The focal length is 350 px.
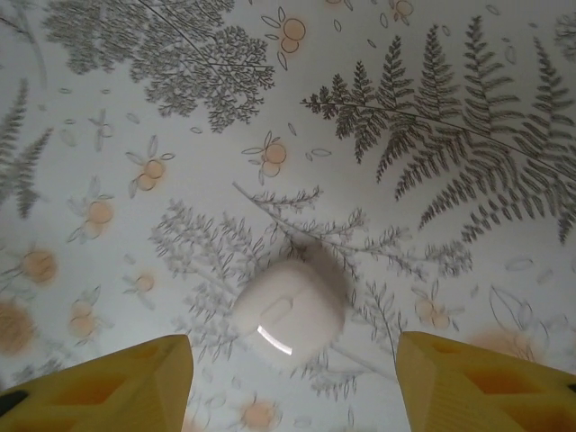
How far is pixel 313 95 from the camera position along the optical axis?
0.558 ft

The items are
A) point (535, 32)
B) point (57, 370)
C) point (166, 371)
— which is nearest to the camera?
point (166, 371)

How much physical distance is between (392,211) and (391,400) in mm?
96

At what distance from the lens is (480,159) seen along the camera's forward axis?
0.167 meters

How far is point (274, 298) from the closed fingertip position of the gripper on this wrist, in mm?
62

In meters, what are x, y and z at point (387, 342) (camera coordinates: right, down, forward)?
(0.048, 0.063, 0.175)

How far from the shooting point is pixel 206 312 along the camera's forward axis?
17.9 centimetres

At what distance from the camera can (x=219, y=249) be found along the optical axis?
17.7cm

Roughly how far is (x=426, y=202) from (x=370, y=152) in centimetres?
3.6

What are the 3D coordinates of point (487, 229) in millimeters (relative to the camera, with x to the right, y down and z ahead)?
(95, 6, 169)

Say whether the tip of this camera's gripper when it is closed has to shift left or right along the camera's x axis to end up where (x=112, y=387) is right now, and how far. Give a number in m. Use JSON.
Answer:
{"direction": "left", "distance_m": 0.038}

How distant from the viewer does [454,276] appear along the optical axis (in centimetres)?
17.1

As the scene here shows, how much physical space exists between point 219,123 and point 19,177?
110 mm

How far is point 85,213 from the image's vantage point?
18.0 centimetres

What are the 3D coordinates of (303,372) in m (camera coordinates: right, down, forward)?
(0.007, 0.080, 0.178)

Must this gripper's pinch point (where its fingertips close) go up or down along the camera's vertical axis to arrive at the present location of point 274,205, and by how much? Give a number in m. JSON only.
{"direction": "up", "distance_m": 0.041}

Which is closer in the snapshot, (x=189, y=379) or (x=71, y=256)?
(x=189, y=379)

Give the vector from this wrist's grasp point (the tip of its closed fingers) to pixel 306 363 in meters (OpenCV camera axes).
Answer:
(0.007, 0.039, 0.085)

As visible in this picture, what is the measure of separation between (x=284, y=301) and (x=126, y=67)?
139 millimetres

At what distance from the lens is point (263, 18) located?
0.556 feet

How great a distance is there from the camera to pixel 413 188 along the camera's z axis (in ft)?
0.556

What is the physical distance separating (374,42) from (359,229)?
90mm

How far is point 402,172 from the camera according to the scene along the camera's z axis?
169mm

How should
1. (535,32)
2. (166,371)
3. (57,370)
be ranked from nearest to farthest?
(166,371), (535,32), (57,370)

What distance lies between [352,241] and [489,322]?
7.8cm

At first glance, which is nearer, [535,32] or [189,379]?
[189,379]
